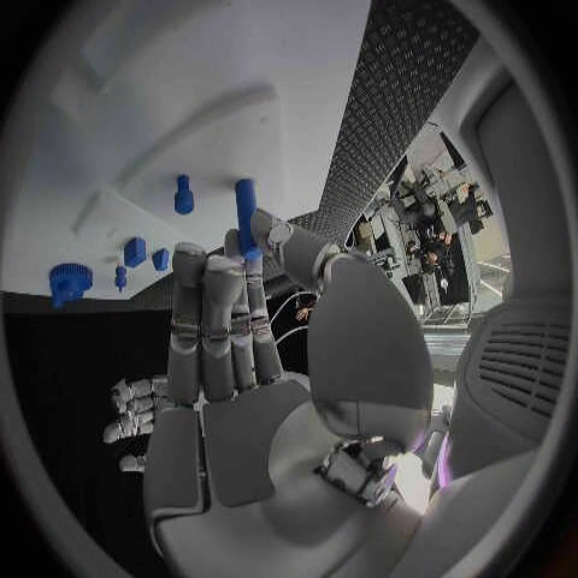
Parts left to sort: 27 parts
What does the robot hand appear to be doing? Gripping a blue cylindrical part
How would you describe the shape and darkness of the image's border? The view is roughly circular, with dark, nearly black corners around it.
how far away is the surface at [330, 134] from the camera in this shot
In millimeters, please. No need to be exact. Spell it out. one hundred three millimetres
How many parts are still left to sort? There are 27 parts left to sort.
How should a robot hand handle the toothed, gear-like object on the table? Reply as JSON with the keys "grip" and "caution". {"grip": "hold it gently by opposite sides of its rim", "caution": "avoid squeezing hard on the teeth"}
